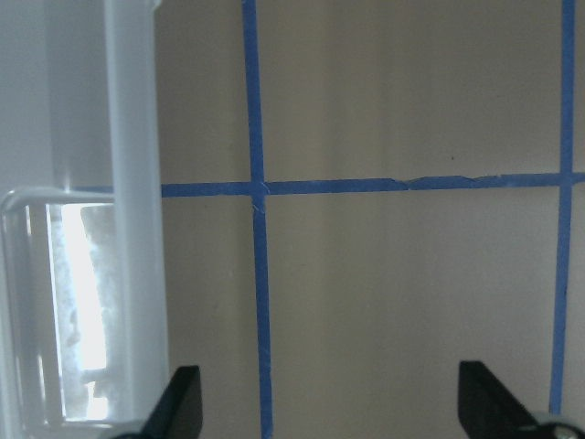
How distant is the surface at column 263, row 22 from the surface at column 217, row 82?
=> ~5.5 cm
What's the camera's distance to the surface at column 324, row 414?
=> ~35.3 cm
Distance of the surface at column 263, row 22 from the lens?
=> ~31.0 cm
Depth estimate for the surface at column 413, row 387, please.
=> ~35.1 cm
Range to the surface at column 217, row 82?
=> ~31.6 cm
